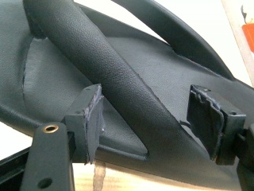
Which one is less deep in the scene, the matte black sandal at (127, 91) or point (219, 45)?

matte black sandal at (127, 91)

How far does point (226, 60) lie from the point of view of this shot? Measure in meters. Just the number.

0.192

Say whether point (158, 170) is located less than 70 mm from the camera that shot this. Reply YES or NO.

NO.

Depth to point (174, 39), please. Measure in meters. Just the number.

0.170

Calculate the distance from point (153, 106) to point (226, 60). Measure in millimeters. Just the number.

146

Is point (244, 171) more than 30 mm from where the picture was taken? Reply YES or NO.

YES.

